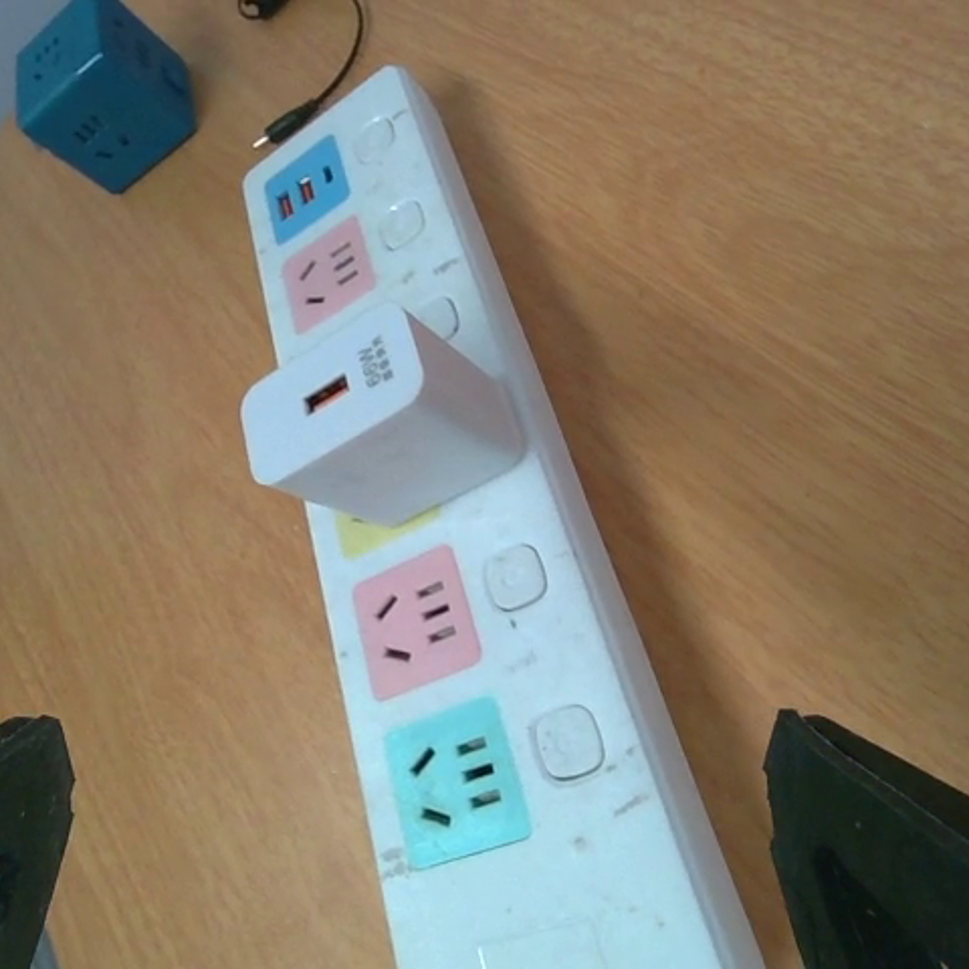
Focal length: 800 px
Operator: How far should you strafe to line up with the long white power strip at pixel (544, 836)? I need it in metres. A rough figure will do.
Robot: With respect to the gripper tips, the lateral displacement of the long white power strip at pixel (544, 836) is 0.03 m to the right.
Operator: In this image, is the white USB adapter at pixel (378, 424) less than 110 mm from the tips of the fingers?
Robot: yes
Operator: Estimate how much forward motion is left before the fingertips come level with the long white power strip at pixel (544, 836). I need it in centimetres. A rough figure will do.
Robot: The forward offset of the long white power strip at pixel (544, 836) from the gripper's fingertips along the tool axis is 5 cm.
